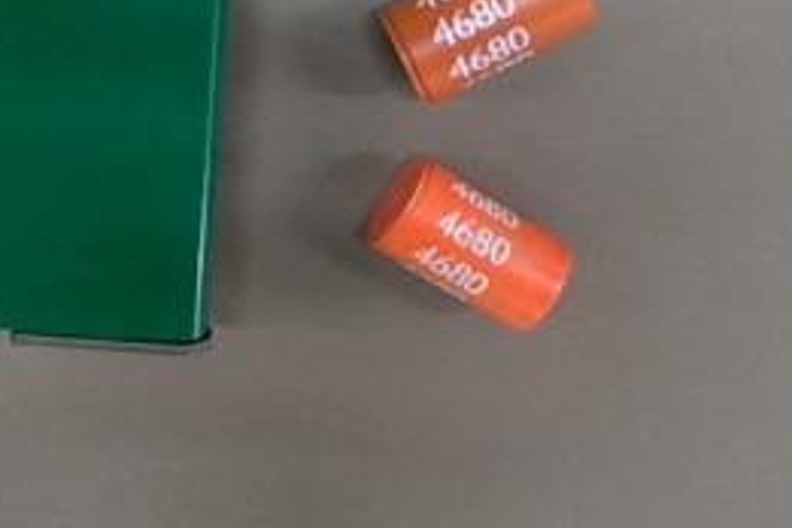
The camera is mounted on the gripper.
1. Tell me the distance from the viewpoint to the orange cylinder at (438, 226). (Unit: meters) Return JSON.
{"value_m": 0.488}
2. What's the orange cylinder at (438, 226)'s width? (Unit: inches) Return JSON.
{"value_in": 1.7}
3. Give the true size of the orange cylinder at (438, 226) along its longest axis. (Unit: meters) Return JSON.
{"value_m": 0.087}
